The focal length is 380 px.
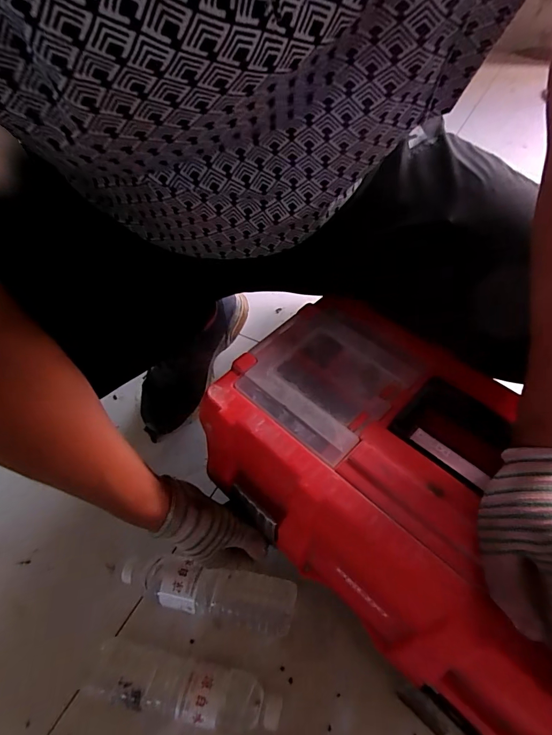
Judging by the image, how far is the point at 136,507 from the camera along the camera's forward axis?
344 millimetres

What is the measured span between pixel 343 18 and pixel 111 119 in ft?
0.348

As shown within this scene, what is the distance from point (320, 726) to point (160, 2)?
575 millimetres

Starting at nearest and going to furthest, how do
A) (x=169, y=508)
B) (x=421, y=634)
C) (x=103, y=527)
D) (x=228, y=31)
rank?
1. (x=228, y=31)
2. (x=421, y=634)
3. (x=169, y=508)
4. (x=103, y=527)

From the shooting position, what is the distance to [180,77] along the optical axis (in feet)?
0.566

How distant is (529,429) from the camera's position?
25.6 centimetres

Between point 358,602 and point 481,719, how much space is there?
12.4cm

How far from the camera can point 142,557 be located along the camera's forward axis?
0.479 metres

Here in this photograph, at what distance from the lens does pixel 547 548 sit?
0.208 meters

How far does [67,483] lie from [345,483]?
0.225 metres

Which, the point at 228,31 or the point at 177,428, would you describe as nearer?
the point at 228,31

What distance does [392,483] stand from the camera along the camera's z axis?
293mm

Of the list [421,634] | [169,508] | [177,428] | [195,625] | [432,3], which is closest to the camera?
[432,3]

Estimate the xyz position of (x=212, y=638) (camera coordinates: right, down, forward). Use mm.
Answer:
(-78, 344, 444)

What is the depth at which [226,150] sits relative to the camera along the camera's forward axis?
25.7 cm

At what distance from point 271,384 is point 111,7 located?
0.263 meters

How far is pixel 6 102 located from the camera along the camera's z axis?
184 mm

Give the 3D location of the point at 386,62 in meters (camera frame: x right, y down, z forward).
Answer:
(0.057, -0.148, 0.206)

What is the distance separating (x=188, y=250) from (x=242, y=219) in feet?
0.240

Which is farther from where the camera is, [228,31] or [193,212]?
[193,212]

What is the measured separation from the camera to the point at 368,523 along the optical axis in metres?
0.279

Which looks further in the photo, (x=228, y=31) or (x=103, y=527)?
(x=103, y=527)

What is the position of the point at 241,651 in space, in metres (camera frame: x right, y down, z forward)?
(-0.042, 0.352, 0.430)
